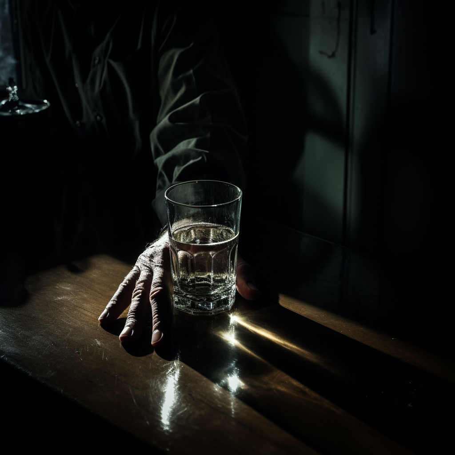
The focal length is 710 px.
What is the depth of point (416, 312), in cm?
73.8
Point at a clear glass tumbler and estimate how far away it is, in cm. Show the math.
Location: (204, 245)
Endpoints: (204, 180), (204, 314)
Size in the image = 314 − 180 = 134 px
Physical size ≈ 14.0 cm
Depth = focal length × physical size / size in the image = 710 × 14.0 / 134 = 74.2 cm
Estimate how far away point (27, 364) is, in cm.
65.9
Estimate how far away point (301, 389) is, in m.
0.629
